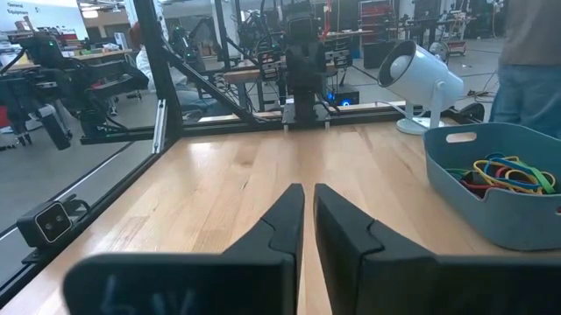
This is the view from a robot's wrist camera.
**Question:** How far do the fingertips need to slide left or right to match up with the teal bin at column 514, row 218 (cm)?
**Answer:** In the left-right direction, the teal bin at column 514, row 218 is displaced from the claw by 22.5 cm to the right.

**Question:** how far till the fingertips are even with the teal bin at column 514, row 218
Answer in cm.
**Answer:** The along-axis distance from the fingertips to the teal bin at column 514, row 218 works out to 14.8 cm.

